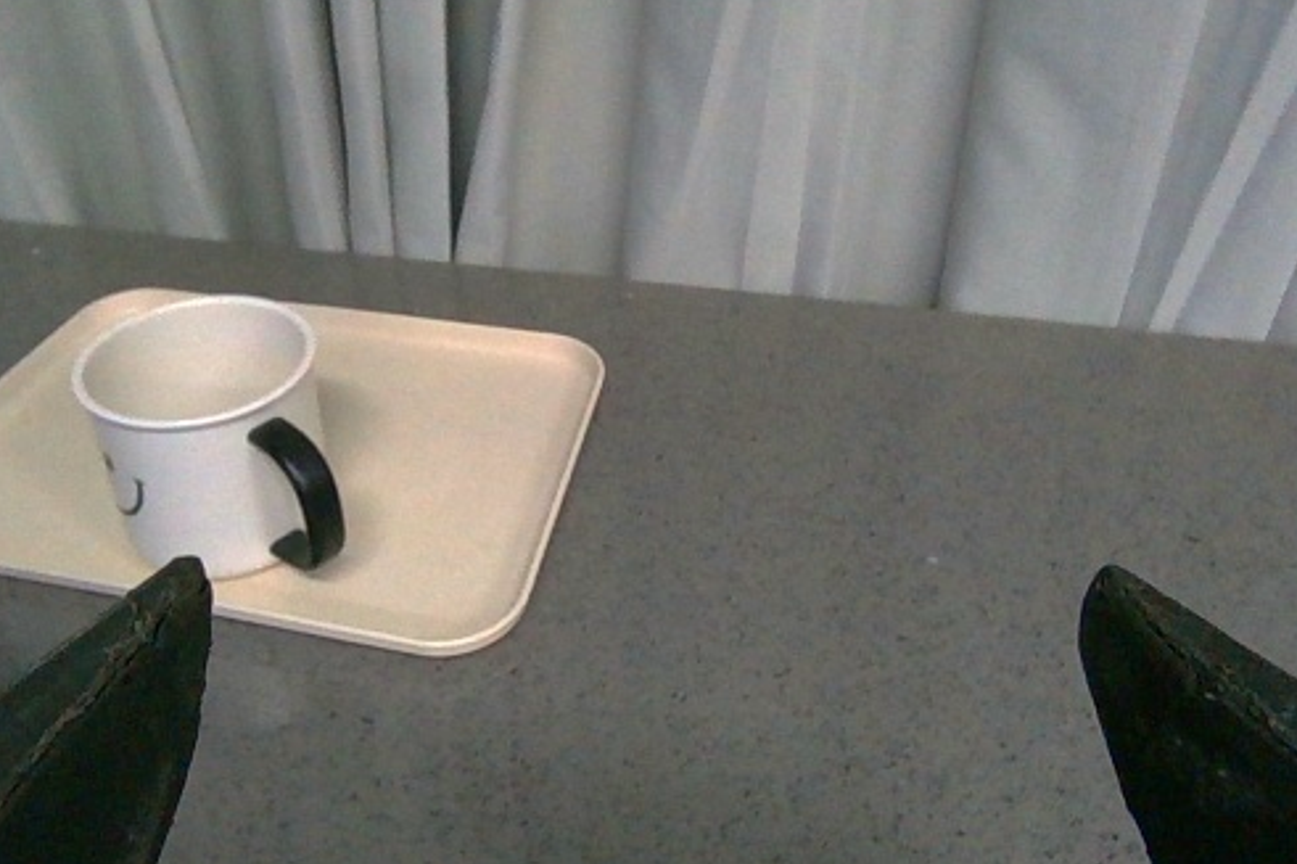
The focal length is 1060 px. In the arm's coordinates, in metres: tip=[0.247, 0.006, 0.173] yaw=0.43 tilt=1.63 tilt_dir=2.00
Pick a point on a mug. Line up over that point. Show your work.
Mug: at (199, 392)
Where the gripper would land: below the picture
Error right in the picture ~ -0.170 m
Error up in the picture ~ 0.325 m
Picture right, in the arm's axes = (cos(yaw), sin(yaw)) = (cos(0.43), sin(0.43)) = (0.909, 0.417)
Picture up, in the arm's axes = (-sin(yaw), cos(yaw)) = (-0.417, 0.909)
Move = error right * picture right + error up * picture up = -0.170 * (0.909, 0.417) + 0.325 * (-0.417, 0.909) = (-0.290, 0.225) m
New position = tip + move = (0.247, 0.006) + (-0.290, 0.225) = (-0.043, 0.231) m
Length of the move = sqrt((-0.290)**2 + 0.225**2) = 0.367 m
Already lined up (within 0.02 m)? 0.367 >= 0.02, so no
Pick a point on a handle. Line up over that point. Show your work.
Handle: at (281, 439)
Where the gripper would land: below the picture
Error right in the picture ~ -0.116 m
Error up in the picture ~ 0.257 m
Picture right, in the arm's axes = (cos(yaw), sin(yaw)) = (cos(0.43), sin(0.43)) = (0.909, 0.417)
Picture up, in the arm's axes = (-sin(yaw), cos(yaw)) = (-0.417, 0.909)
Move = error right * picture right + error up * picture up = -0.116 * (0.909, 0.417) + 0.257 * (-0.417, 0.909) = (-0.213, 0.185) m
New position = tip + move = (0.247, 0.006) + (-0.213, 0.185) = (0.034, 0.191) m
Length of the move = sqrt((-0.213)**2 + 0.185**2) = 0.282 m
Already lined up (within 0.02 m)? 0.282 >= 0.02, so no
